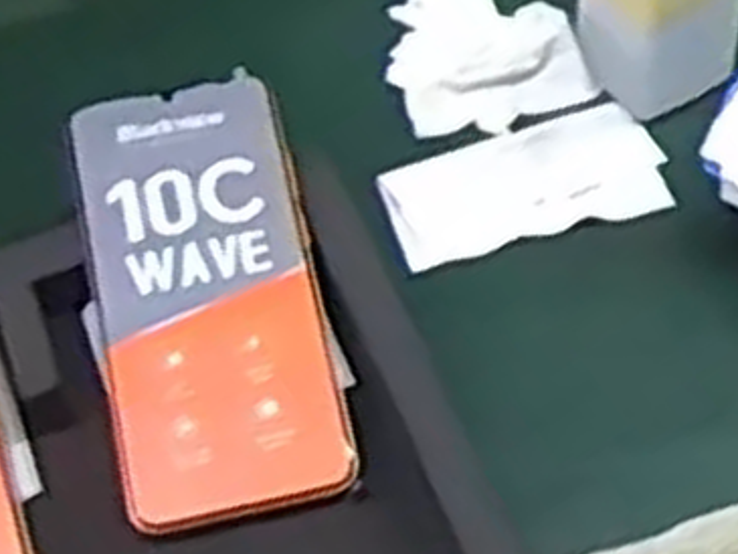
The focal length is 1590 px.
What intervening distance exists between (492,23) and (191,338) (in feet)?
0.68

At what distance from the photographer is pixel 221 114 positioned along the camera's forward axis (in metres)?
0.59

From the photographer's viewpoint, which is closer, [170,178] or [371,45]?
[170,178]

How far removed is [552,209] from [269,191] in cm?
11.5

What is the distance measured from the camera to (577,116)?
0.65 metres

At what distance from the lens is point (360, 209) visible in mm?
616

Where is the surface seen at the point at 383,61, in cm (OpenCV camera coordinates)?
(0.6, -9.0, 66.9)

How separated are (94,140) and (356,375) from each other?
0.13m

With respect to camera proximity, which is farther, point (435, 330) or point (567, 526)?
point (435, 330)

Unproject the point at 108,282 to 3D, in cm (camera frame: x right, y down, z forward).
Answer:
(-9.0, 0.2, 56.6)

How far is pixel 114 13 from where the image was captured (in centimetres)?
70.2

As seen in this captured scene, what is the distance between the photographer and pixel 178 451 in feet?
1.76

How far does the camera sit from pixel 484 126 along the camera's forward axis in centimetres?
64.5

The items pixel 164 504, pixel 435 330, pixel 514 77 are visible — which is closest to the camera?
pixel 164 504

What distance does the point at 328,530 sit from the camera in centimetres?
52.3

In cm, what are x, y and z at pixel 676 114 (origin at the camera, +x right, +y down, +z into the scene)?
(12.5, -6.6, 64.1)

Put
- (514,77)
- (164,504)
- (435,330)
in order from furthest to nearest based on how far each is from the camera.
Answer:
1. (514,77)
2. (435,330)
3. (164,504)

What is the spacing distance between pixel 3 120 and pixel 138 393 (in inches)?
8.02

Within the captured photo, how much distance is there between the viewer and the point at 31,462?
552mm

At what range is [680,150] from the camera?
25.12 inches

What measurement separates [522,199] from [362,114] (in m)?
0.08

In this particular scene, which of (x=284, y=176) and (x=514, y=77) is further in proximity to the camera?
(x=514, y=77)

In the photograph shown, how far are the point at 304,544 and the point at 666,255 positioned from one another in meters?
0.19
